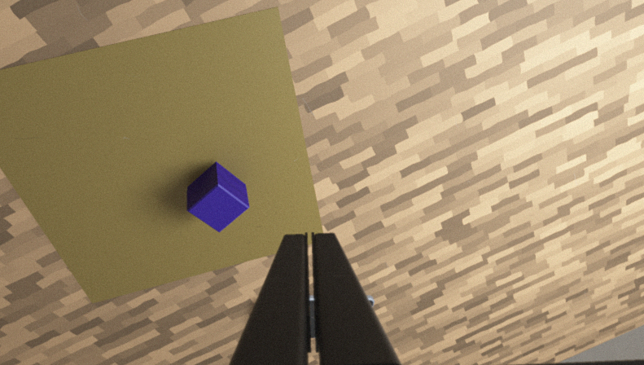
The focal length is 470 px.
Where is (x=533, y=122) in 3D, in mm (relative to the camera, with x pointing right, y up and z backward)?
(227, 64, -511)

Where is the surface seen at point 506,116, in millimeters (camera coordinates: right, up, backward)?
(193, 69, -498)

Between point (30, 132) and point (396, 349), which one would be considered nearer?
point (30, 132)

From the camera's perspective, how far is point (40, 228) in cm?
44.8

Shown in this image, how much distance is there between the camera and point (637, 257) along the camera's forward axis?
0.70 m

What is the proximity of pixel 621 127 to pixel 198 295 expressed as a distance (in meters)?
0.52

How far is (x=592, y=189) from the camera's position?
1.947 feet

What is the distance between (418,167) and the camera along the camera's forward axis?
510 mm

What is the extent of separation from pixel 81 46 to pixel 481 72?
35.4 cm

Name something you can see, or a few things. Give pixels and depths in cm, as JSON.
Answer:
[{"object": "cube", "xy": [217, 197], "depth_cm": 42.5}]

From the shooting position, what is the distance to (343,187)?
19.81 inches

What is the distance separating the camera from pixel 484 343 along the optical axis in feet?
2.43

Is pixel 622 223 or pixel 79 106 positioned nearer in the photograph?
pixel 79 106

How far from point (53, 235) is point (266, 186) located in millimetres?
210

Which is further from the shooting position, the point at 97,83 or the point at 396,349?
the point at 396,349

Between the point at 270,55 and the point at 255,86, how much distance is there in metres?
0.03

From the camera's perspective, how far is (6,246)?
0.45m

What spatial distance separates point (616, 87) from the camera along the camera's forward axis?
51.0cm
